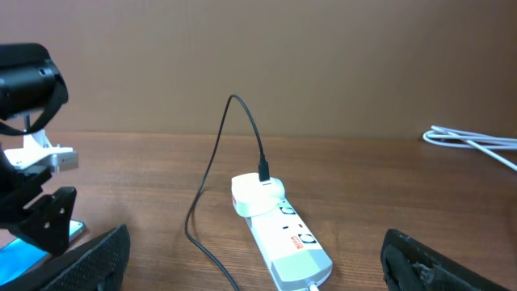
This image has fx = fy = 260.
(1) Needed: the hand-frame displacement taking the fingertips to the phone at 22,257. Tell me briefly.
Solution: Head 28.6 cm left, 18.5 cm down and 15.7 cm forward.
